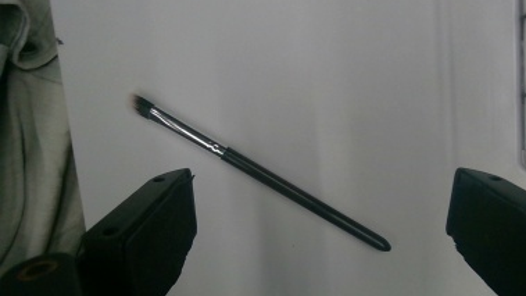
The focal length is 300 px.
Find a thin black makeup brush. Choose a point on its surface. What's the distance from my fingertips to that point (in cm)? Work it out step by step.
Where the fingertips would meet: pixel (317, 185), depth ≈ 11.2 cm
Thin black makeup brush: pixel (146, 109), depth ≈ 15.1 cm
Ahead = object depth - fingertip depth = 15.1 - 11.2 = 3.9 cm
Right of the fingertips ≈ -8.3 cm
Down from the fingertips ≈ -3.6 cm
Straight-line distance = √(ahead² + right² + down²) = √(3.9² + (-8.3)² + (-3.6)²) = 9.9 cm
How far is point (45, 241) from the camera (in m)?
0.20
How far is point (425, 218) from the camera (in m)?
0.17
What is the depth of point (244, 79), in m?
0.15
